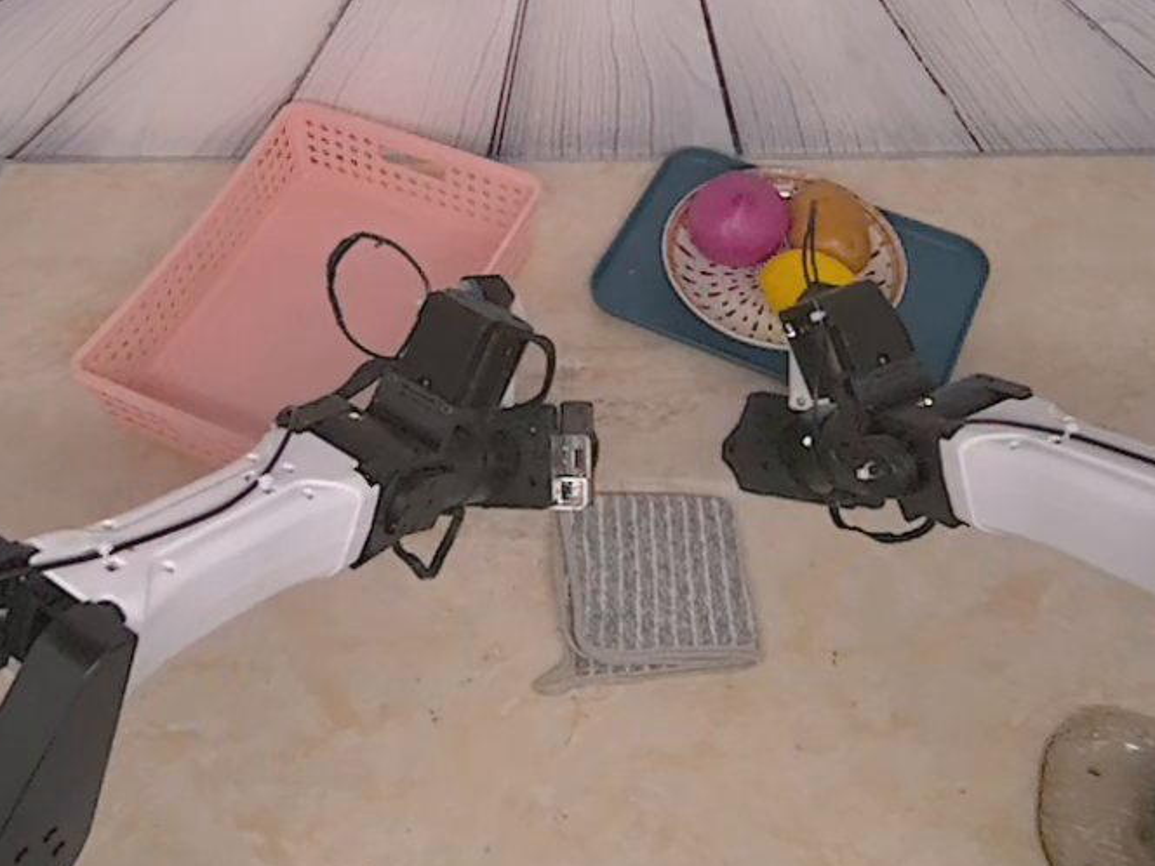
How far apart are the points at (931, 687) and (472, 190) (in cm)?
53.7
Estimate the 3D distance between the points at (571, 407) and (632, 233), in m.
0.361
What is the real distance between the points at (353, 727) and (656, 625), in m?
0.219
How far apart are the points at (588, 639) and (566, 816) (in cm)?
11.5
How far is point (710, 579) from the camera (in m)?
0.938
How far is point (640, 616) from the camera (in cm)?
92.3
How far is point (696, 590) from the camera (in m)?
0.934
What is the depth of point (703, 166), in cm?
122.3
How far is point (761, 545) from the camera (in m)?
0.980
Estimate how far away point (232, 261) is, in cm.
115.2
